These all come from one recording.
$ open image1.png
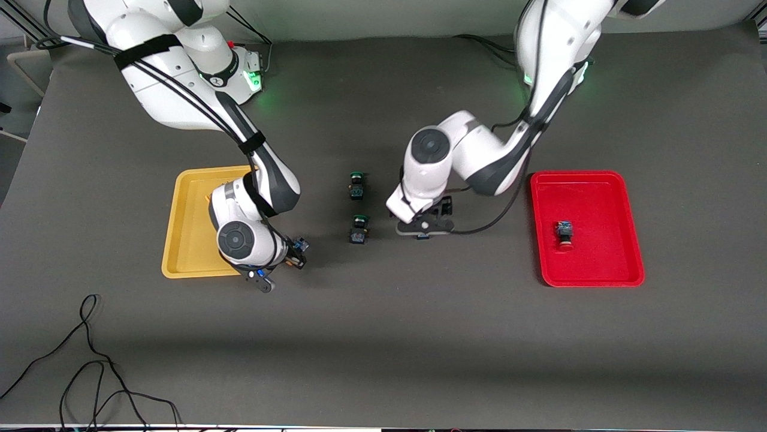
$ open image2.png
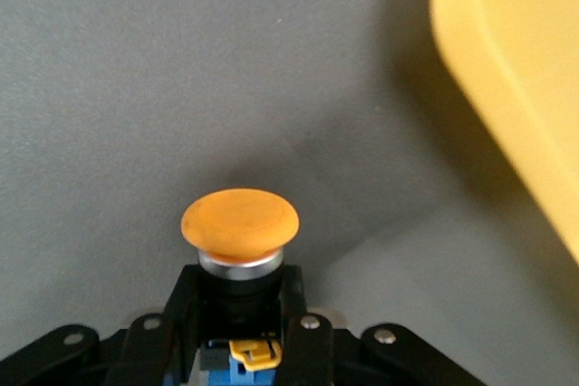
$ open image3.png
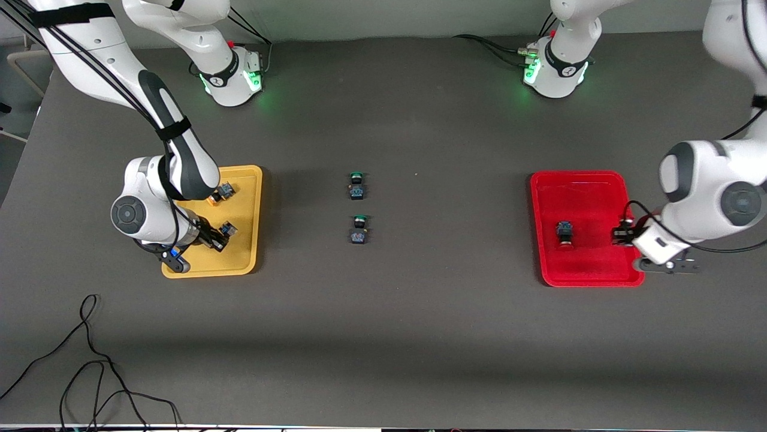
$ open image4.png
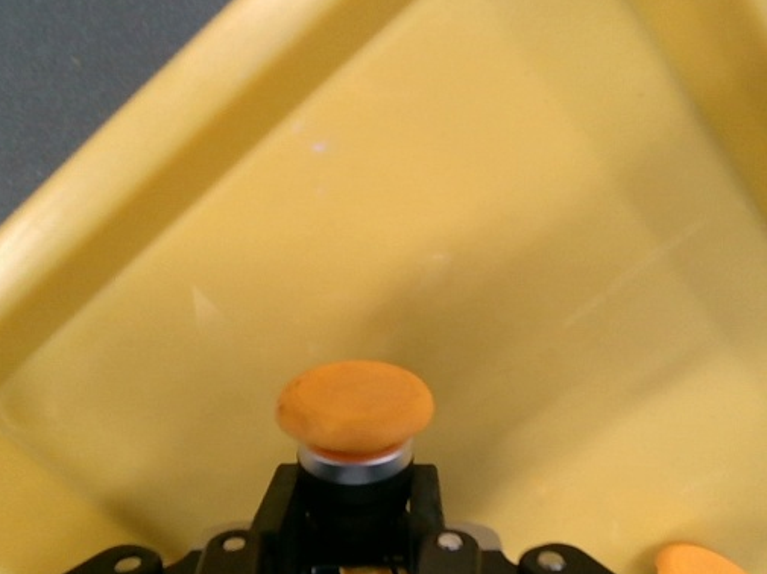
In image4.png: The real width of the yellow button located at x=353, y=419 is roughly 0.038 m.
